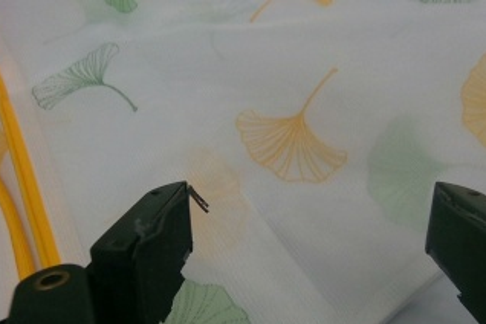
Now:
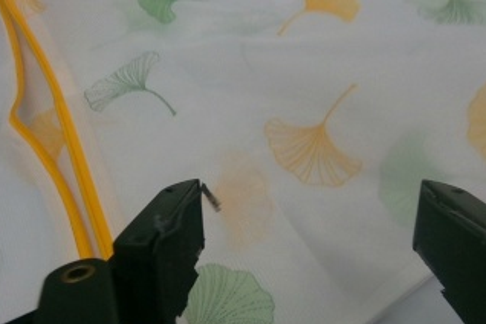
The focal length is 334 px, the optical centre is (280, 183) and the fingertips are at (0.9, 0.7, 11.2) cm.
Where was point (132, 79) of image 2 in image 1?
[88, 73]
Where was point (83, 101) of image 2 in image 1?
[30, 99]
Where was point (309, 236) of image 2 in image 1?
[290, 239]
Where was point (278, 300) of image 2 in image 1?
[255, 317]
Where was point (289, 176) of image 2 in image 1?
[265, 172]
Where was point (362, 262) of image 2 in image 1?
[353, 266]
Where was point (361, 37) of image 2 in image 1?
[341, 19]
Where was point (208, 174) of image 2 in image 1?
[173, 174]
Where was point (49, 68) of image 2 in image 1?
out of view
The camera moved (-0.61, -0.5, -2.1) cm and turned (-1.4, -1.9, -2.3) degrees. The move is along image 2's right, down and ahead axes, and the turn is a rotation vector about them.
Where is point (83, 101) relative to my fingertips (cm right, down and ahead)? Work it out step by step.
Match in image 1: (30, 99)
Lens distortion: small
Without the rotation = (30, 99) rotated by (1.4, 1.9, 2.3) degrees = (49, 83)
Shift in x = 49 - 83 = -34 px
Pixels from centre = 49 - 280 = -231 px
Depth = (focal length * move right - pixels from centre * move ahead) / shift = (334 * (-0.61) - (-231) * (-2.1)) / (-34) = (-203.74 - 485.1) / (-34) = -688.84 / (-34) = 20.3 cm
Right of the camera = (x - centre x) * depth / focal length = (83 - 280) * 20.3 / 334 = -12.0 cm
Down from the camera = (y - centre y) * depth / focal length = (101 - 183) * 20.3 / 334 = -5.0 cm
Offset = (right, down, depth) - fingertips = (-12.0, -5.0, 20.3) - (0.9, 0.7, 11.2) = (-12.9, -5.7, 9.1) cm
Between the fingers? no
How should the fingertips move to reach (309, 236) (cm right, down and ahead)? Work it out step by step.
Match in image 1: (290, 239)
Lens distortion: small
Without the rotation = (290, 239) rotated by (1.4, 1.9, 2.3) degrees = (299, 231)
Shift in x = 299 - 309 = -10 px
Pixels from centre = 299 - 280 = 19 px
Depth = (focal length * move right - pixels from centre * move ahead) / shift = (334 * (-0.61) - 19 * (-2.1)) / (-10) = (-203.74 - (-39.9)) / (-10) = -163.84 / (-10) = 16.4 cm
Right of the camera = (x - centre x) * depth / focal length = (309 - 280) * 16.4 / 334 = 1.4 cm
Down from the camera = (y - centre y) * depth / focal length = (236 - 183) * 16.4 / 334 = 2.6 cm
Offset = (right, down, depth) - fingertips = (1.4, 2.6, 16.4) - (0.9, 0.7, 11.2) = (0.5, 1.9, 5.2) cm
Between the fingers? no
